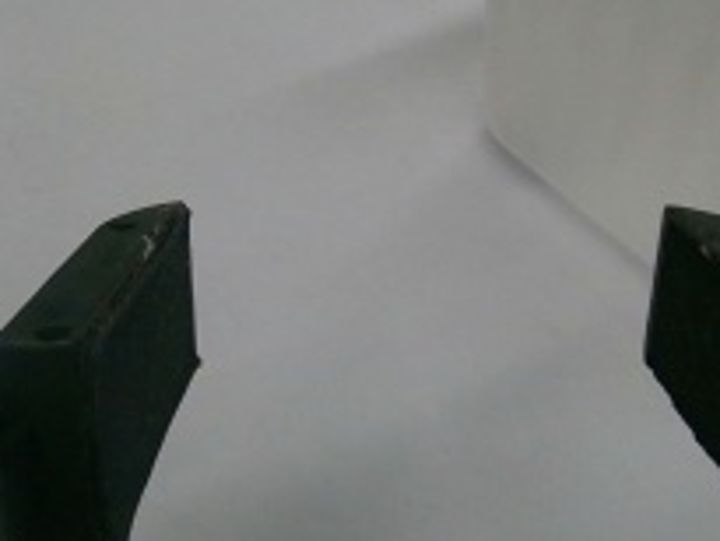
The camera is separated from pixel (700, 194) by 18.1cm.
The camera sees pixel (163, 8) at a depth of 29.9cm.
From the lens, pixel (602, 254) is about 21.8cm away.
